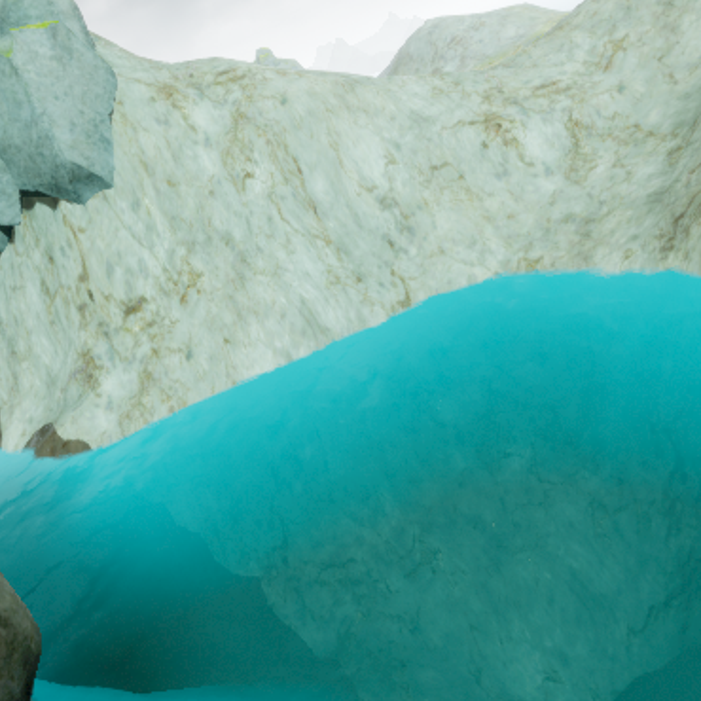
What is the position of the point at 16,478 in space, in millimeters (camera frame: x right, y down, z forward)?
(-12347, 4618, 21678)

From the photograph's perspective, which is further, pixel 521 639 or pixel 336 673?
pixel 521 639

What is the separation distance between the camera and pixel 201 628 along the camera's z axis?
1877 cm

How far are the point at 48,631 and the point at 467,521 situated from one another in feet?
42.5

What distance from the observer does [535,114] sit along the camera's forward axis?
71.0ft

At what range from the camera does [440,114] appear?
22.4 meters

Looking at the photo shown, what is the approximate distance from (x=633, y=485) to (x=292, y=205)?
1314cm

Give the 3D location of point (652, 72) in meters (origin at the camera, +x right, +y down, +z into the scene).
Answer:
(10.00, -9.46, 20.81)

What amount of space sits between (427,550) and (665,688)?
19.4 ft

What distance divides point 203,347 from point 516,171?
12.6m

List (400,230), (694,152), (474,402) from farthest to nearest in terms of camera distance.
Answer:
1. (400,230)
2. (474,402)
3. (694,152)

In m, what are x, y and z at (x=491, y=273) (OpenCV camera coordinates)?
(4.53, -2.71, 20.80)

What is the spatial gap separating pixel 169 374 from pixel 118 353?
92.1 inches

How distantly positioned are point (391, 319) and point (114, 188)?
11297 mm

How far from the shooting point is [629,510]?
1766cm

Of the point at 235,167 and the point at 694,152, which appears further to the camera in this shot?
the point at 235,167

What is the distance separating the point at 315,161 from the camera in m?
21.7

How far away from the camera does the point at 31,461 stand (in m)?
21.4

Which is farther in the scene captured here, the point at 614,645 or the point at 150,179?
the point at 150,179

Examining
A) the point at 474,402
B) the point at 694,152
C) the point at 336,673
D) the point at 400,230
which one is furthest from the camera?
the point at 400,230

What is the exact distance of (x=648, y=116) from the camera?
66.5 ft

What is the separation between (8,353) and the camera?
23571 mm

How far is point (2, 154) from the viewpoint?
20272 millimetres
